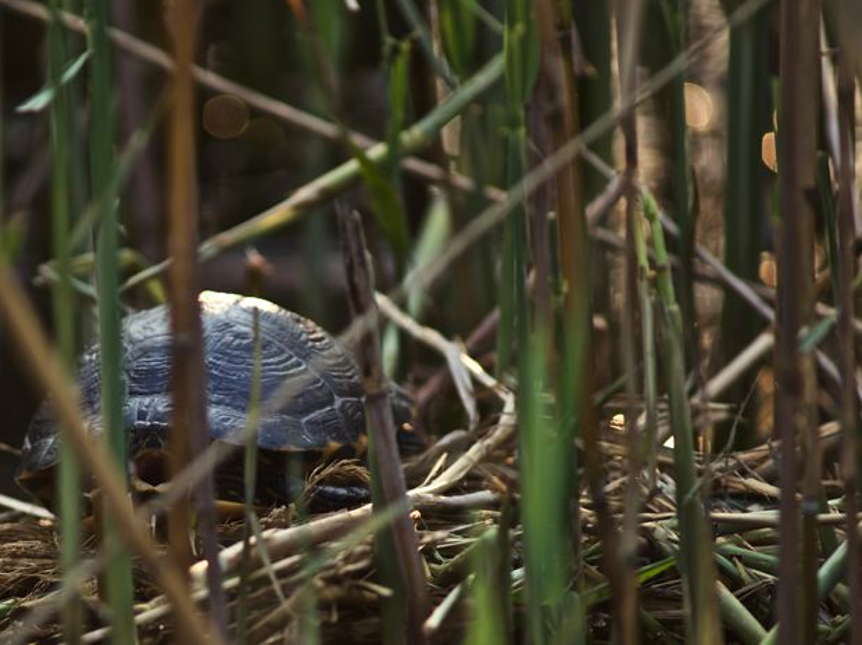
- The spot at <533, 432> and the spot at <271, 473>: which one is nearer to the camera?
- The spot at <533, 432>.
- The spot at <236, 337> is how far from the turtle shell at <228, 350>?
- 1.0 cm.
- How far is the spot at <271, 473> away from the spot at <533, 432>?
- 38.2 cm.
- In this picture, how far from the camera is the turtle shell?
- 110.7 cm.
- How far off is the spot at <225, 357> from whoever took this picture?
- 110.5 cm.
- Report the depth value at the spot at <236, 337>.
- 111.3 cm.
